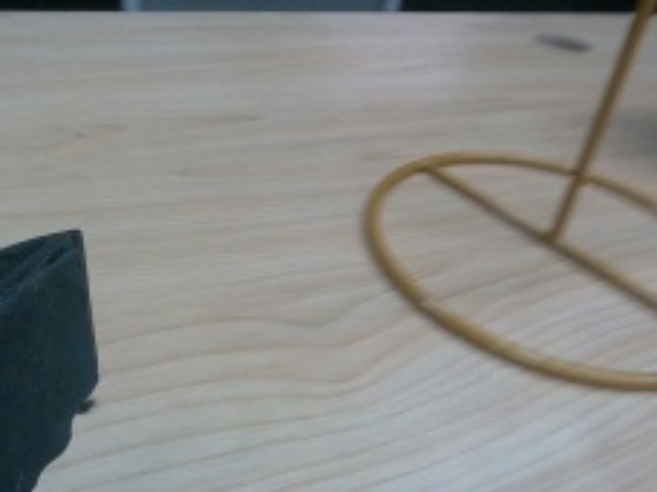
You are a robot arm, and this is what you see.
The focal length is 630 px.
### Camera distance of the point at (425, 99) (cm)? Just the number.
39.1

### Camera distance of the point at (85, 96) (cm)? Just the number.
33.2

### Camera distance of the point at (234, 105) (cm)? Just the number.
34.7

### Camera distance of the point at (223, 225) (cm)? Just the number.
24.8

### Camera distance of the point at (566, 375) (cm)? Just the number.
19.9

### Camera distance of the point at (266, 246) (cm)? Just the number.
24.0

